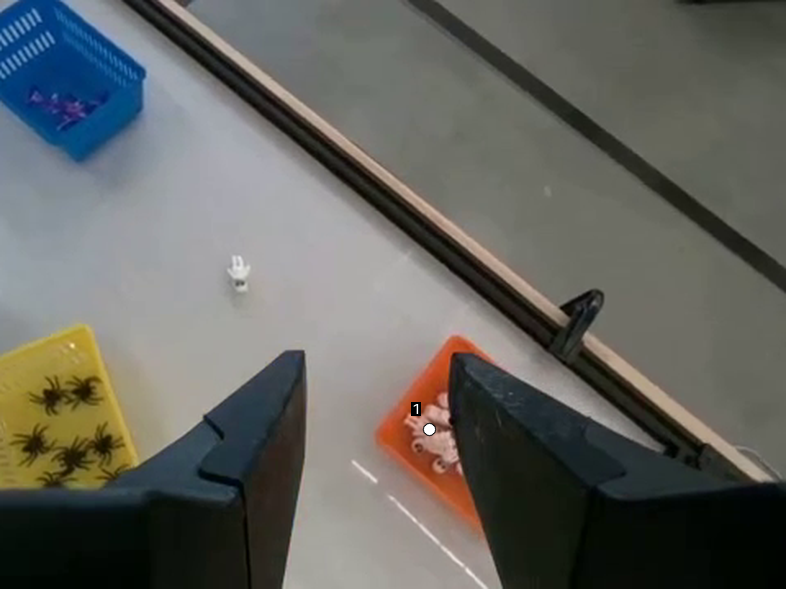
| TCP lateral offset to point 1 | 6.6 centimeters right |
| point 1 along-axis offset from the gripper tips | 29.0 centimeters |
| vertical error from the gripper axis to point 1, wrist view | 21.4 centimeters down |
